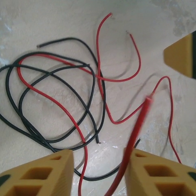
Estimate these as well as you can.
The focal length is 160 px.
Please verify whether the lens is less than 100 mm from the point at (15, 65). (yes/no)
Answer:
No.
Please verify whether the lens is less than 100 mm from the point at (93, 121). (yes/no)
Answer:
No.
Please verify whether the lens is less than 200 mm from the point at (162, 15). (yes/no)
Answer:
No.
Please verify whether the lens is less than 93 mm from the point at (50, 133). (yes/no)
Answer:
No.
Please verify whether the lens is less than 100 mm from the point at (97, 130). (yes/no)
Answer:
No.
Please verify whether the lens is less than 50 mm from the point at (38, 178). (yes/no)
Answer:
No.
